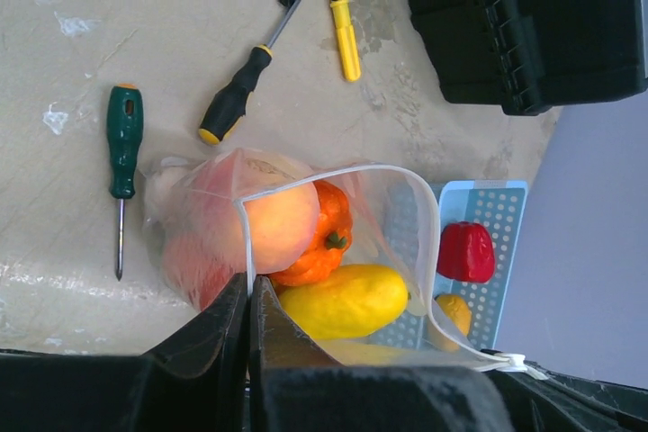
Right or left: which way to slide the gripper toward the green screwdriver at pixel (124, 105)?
left
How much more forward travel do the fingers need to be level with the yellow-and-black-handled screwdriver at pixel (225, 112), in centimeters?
approx. 20.6 cm
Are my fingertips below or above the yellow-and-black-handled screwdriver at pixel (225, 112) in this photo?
below
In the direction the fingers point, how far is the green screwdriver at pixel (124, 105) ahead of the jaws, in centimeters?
approx. 17.4 cm
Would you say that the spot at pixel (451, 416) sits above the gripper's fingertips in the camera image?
no
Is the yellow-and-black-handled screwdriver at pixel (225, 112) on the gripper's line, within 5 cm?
no
